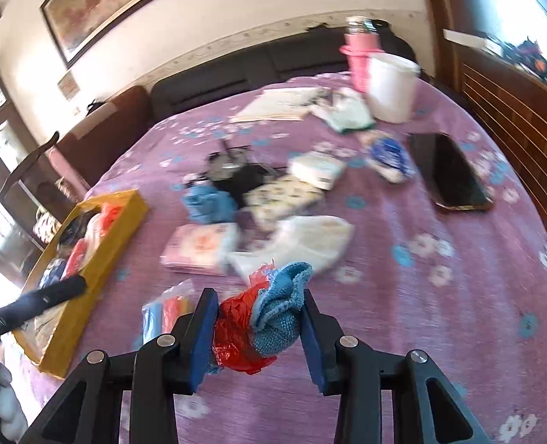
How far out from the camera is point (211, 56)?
1.45 m

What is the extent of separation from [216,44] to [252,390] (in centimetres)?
192.7

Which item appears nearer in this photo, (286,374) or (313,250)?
(286,374)

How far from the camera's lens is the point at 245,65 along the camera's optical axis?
1327 mm

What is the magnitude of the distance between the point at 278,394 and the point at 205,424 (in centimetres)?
6.5

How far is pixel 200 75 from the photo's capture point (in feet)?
4.62

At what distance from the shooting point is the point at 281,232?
8.77 inches

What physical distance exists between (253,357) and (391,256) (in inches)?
6.13

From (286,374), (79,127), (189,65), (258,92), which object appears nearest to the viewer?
(286,374)

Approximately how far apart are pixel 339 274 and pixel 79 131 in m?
1.68

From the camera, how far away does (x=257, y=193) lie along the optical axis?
0.28 meters

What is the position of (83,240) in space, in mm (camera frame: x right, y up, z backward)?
(-323, -29, -320)

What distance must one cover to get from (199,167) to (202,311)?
0.35m

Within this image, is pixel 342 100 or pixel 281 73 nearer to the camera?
pixel 342 100

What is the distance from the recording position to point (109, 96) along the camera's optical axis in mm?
1693

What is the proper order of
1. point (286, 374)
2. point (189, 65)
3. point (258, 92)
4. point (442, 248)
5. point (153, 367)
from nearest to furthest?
point (153, 367)
point (286, 374)
point (442, 248)
point (258, 92)
point (189, 65)

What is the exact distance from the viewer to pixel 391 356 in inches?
2.83

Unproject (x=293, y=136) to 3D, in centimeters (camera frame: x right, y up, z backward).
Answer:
(3.6, 14.6, -39.5)

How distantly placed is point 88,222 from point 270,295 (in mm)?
461

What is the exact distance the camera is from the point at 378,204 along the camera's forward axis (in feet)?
0.81

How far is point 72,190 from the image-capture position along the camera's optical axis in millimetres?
1199

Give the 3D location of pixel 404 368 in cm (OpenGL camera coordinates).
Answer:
(4.8, -5.1, -6.5)

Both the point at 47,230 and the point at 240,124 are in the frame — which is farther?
the point at 47,230
